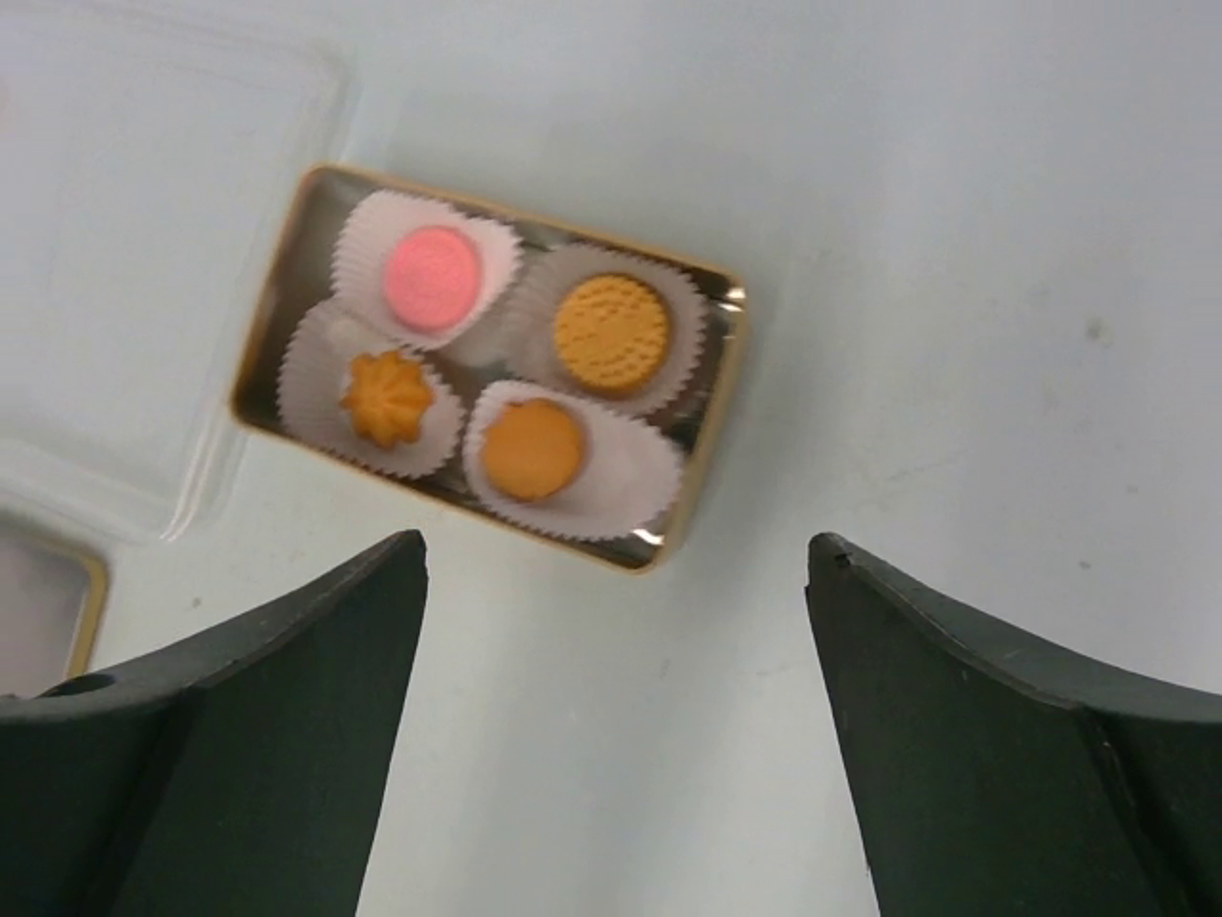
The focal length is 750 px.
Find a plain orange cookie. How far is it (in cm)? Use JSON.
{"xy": [388, 400], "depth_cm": 32.2}
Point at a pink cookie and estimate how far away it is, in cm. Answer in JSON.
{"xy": [430, 276], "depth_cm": 32.6}
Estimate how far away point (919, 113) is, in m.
0.299
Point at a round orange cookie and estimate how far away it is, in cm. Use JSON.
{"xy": [613, 323], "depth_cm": 30.4}
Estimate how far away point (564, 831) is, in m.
0.313
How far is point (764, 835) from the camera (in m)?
0.296
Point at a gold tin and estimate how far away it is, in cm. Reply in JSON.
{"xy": [333, 190], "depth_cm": 31.0}
